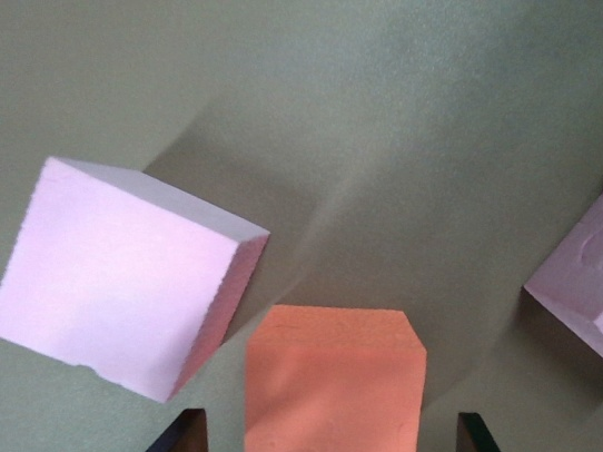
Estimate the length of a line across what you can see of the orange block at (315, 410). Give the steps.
True size ≈ 5.9 cm
Opposite edges: (243, 408), (420, 414)
Apparent size = √((420 − 243)² + (414 − 408)²) = 177 px
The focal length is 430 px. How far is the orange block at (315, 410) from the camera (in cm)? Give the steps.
Distance from the camera = focal length × true size ÷ apparent size = 430 × 5.9 ÷ 177 = 14.3 cm
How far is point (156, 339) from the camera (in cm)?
13.7
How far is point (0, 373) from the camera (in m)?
0.199
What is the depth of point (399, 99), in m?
0.185
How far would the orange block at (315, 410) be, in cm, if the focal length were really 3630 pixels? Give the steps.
Distance from the camera = focal length × true size ÷ apparent size = 3630 × 5.9 ÷ 177 = 121.0 cm
